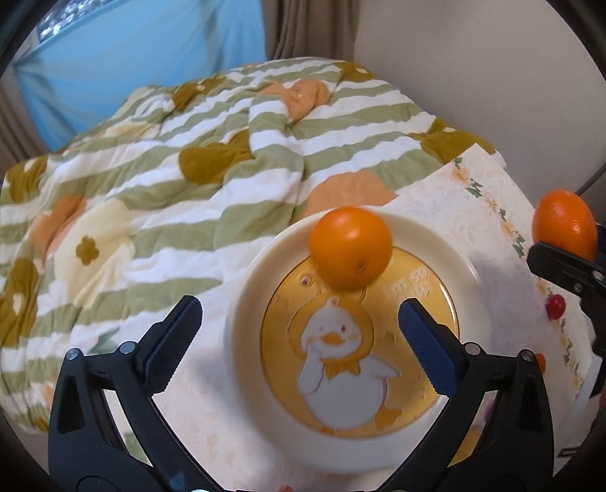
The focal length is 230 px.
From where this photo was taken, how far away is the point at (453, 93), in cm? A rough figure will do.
Roughly 63 cm.
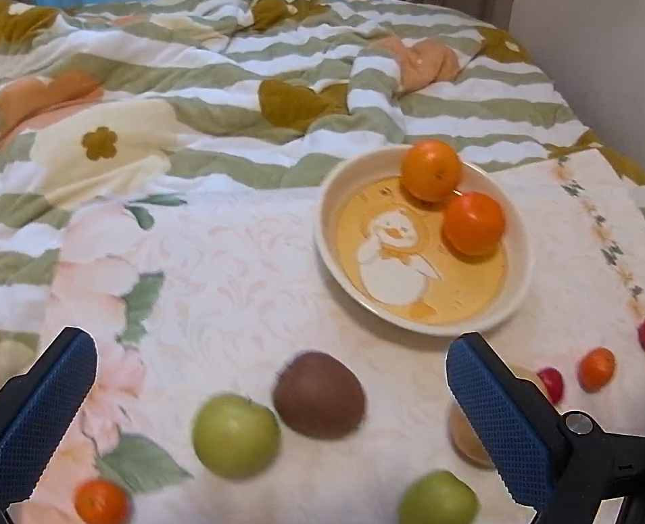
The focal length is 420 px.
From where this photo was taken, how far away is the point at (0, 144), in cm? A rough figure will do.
Roughly 64 cm.
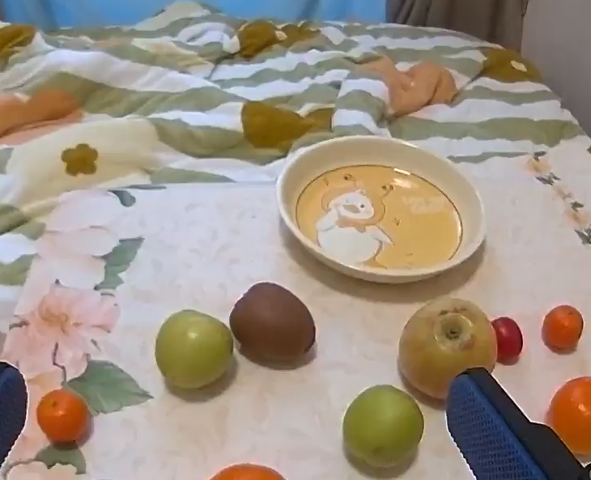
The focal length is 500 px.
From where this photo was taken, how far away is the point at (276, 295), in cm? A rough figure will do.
Roughly 36 cm.
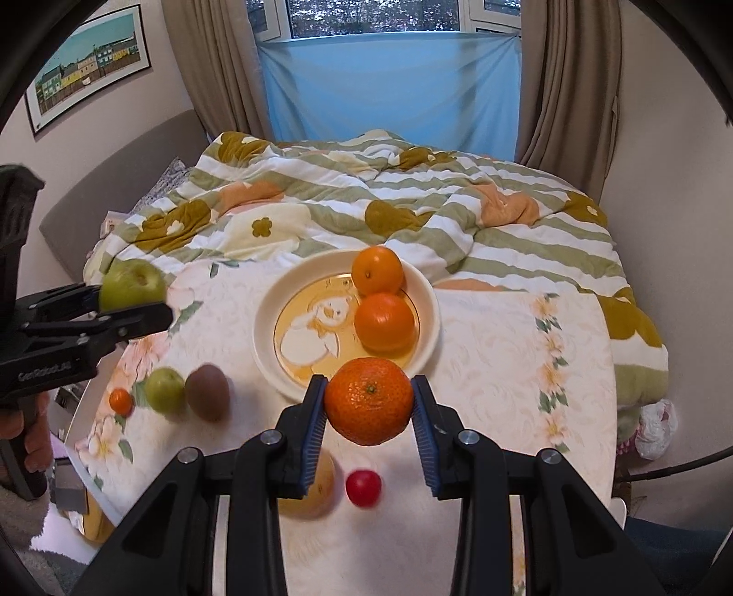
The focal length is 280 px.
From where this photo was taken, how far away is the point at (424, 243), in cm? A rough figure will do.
Roughly 57 cm.
